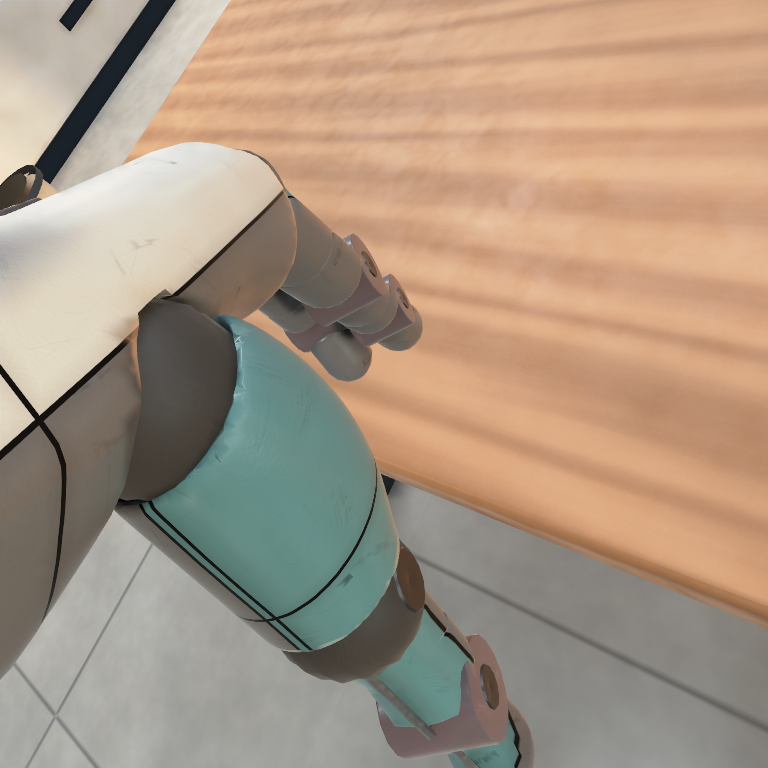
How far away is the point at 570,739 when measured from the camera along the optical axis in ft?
3.351

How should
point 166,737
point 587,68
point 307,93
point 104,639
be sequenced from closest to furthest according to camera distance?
point 587,68 → point 307,93 → point 166,737 → point 104,639

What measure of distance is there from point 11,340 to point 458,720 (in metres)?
0.117

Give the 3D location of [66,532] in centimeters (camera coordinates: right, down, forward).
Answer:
(-3.7, 1.7, 8.0)

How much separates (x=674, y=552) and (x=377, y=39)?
25.84 inches

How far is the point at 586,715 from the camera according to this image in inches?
40.35

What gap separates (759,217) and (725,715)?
789mm

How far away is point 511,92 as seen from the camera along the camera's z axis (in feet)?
2.001

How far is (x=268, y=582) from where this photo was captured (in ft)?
0.351

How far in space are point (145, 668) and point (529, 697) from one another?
90.6 cm

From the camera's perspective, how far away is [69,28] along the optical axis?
3.228 m

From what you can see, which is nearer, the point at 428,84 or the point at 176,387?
the point at 176,387

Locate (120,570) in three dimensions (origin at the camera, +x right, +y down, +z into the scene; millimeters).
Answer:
(-670, 474, 1738)

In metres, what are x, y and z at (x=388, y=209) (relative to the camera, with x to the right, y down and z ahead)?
(0.004, -0.160, 0.627)

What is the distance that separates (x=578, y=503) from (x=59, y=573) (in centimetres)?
36.1

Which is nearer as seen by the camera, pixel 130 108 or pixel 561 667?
pixel 561 667

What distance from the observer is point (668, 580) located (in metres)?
0.368

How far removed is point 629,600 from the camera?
106.6 centimetres

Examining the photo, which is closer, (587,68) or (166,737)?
(587,68)

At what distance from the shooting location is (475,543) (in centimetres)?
125.0

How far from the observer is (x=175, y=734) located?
1412 millimetres

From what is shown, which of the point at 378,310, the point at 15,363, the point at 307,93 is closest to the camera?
the point at 15,363

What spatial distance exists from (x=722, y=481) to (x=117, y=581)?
1.664 meters
